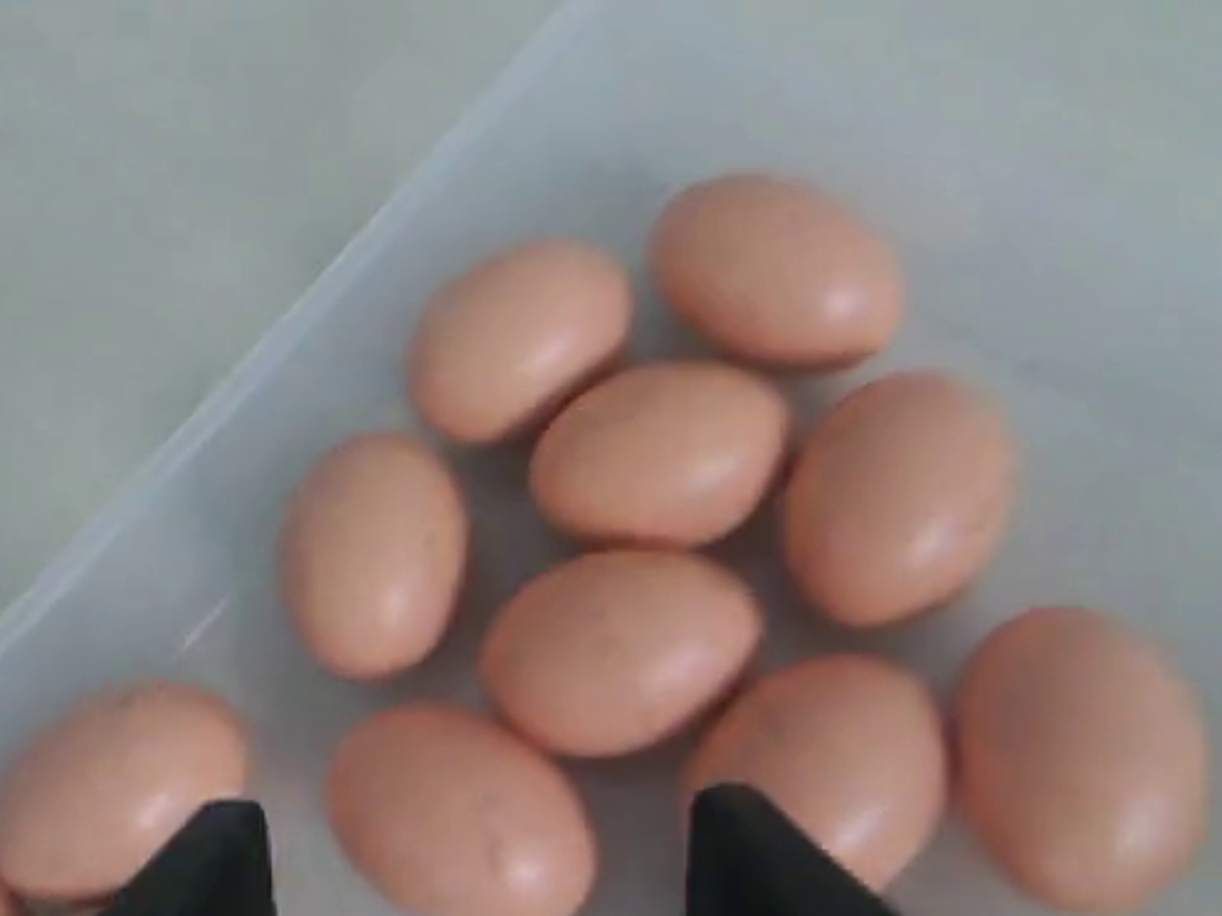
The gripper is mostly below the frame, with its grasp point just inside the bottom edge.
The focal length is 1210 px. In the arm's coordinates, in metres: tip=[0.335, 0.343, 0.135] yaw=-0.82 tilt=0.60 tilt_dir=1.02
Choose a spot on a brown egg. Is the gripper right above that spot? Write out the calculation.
Brown egg: pixel (1077, 727)
Where the gripper would land: (571, 854)
Gap right in the picture ≈ 0.093 m
Gap up in the picture ≈ 0.024 m
Picture right, in the arm's axes = (cos(yaw), sin(yaw)) = (cos(-0.82), sin(-0.82)) = (0.682, -0.731)
Picture up, in the arm's axes = (-sin(yaw), cos(yaw)) = (0.731, 0.682)
Move = gap right × picture right + gap up × picture up = 0.093 × (0.682, -0.731) + 0.024 × (0.731, 0.682) = (0.081, -0.052) m
Target = tip + move = (0.335, 0.343) + (0.081, -0.052) = (0.416, 0.291) m
Length of the move = √(0.081² + (-0.052)²) = 0.096 m
Lined up (within 0.02 m)? 0.096 ≥ 0.02, so no
